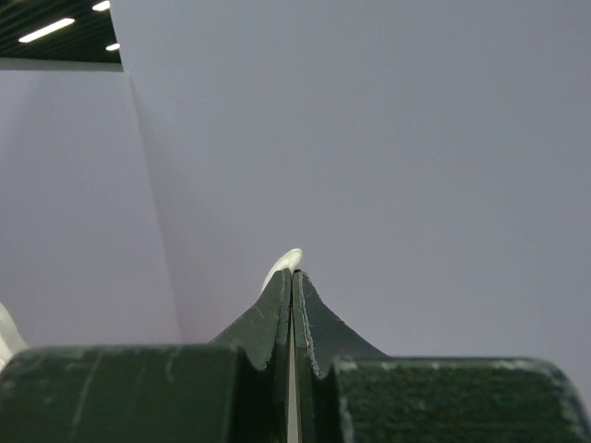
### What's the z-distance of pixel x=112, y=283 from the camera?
38.0 inches

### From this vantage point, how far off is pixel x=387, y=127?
23.7 inches

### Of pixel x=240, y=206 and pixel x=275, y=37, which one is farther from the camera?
Pixel x=240, y=206

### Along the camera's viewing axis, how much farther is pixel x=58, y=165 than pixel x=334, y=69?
9.2 inches

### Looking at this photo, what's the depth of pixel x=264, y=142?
29.7 inches

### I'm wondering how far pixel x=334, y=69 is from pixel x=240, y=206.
13.9 inches

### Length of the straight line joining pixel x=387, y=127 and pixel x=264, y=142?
9.9 inches

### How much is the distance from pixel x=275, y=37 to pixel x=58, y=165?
21.9 inches

